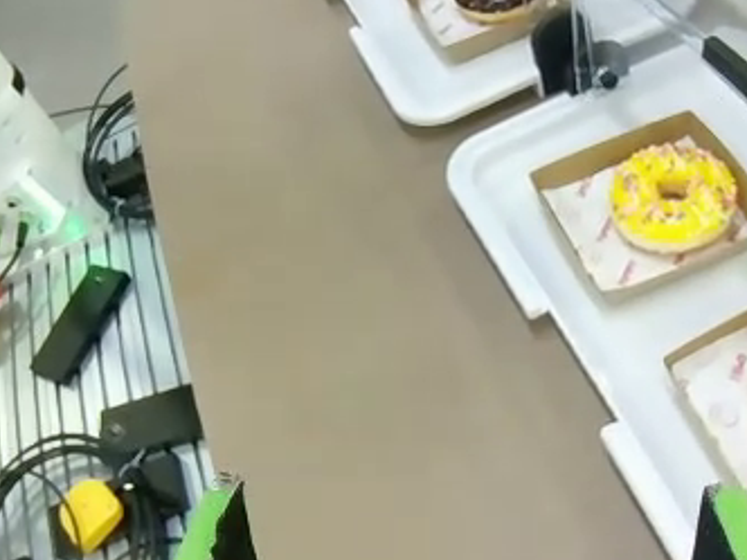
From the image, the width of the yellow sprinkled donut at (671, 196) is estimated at 9.1 cm.
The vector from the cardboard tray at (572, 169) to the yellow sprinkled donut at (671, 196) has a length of 8.1 cm.
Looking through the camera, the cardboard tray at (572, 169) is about 62.5 cm away.
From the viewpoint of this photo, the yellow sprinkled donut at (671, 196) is 59.5 cm away.
